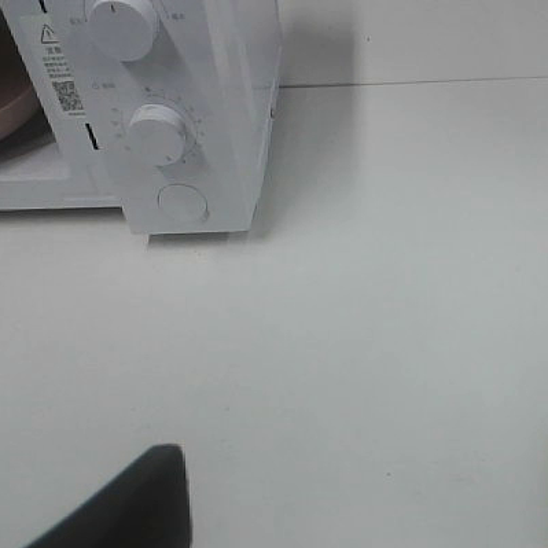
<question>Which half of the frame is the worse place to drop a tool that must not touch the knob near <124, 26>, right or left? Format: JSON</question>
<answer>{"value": "left"}</answer>
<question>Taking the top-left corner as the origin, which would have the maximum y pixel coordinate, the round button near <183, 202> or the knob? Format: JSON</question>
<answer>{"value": "the round button"}</answer>
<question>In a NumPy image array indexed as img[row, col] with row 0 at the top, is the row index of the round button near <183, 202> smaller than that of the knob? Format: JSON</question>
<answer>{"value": "no"}</answer>
